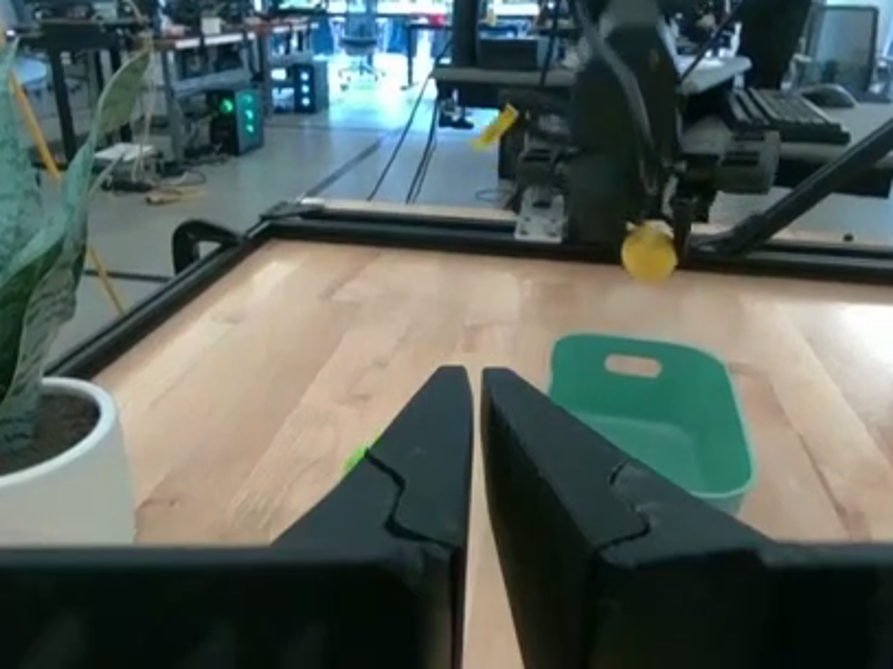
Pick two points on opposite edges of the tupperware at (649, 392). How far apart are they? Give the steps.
Real span ≈ 13.7 cm
Edges: (559, 338), (753, 454)
Apparent span = √((753 − 559)² + (454 − 338)²) = 226 px
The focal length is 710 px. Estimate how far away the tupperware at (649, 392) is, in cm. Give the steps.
Depth = focal length × real span ÷ apparent span = 710 × 13.7 ÷ 226 = 43.0 cm
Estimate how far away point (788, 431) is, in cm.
45.6
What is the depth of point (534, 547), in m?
0.08
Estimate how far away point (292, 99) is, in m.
4.98
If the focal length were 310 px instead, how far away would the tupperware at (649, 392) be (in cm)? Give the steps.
Depth = focal length × real span ÷ apparent span = 310 × 13.7 ÷ 226 = 18.8 cm
